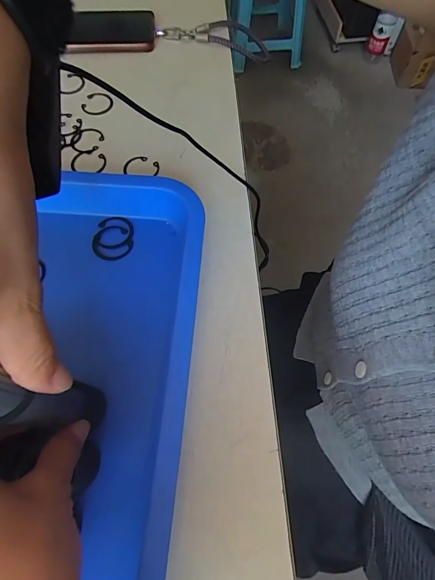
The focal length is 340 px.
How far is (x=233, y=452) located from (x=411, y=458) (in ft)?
0.361

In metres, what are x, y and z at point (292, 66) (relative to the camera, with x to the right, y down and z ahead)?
(0.362, -1.082, 1.655)

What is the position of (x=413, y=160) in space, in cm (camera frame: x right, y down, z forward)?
(11.5, -7.6, 20.1)

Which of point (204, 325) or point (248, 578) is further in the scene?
point (204, 325)

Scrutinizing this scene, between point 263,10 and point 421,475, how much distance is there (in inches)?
86.41

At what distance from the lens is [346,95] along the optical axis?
1558mm

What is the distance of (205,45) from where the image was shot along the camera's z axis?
446 millimetres

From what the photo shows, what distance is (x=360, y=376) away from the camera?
0.233m

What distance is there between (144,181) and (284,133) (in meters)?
1.280

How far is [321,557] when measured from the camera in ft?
1.289

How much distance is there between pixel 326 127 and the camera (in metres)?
1.462

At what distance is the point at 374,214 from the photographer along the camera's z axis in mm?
225

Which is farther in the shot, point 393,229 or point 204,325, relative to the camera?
point 204,325

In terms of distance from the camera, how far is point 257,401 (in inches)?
10.04

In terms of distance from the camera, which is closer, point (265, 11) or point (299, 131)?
point (299, 131)

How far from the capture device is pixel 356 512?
33.2 cm

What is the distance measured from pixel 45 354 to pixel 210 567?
17.4cm

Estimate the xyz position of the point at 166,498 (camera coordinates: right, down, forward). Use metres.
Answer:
(-0.035, 0.143, 0.234)

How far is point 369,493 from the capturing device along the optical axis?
0.320 metres

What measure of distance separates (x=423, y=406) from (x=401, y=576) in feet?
0.806

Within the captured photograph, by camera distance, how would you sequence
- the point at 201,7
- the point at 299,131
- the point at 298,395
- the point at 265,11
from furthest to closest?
the point at 265,11, the point at 299,131, the point at 201,7, the point at 298,395

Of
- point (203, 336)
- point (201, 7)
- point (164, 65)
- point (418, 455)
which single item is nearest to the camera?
point (418, 455)
